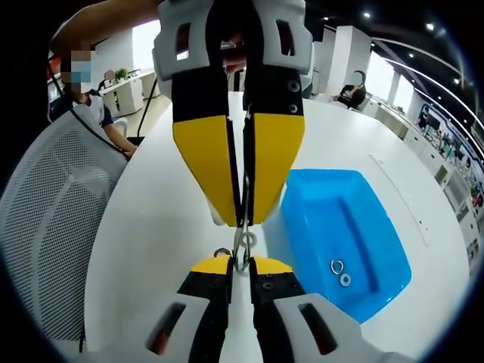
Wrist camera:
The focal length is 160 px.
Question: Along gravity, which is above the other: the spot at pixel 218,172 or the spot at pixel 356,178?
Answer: the spot at pixel 218,172

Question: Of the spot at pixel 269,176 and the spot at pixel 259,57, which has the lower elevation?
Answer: the spot at pixel 269,176

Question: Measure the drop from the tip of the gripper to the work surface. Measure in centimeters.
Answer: 2.8 centimeters

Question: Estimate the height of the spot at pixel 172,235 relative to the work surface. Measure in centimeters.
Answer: 0.0 centimeters

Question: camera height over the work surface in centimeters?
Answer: 16.1 centimeters

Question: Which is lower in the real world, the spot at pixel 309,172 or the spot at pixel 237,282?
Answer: the spot at pixel 237,282

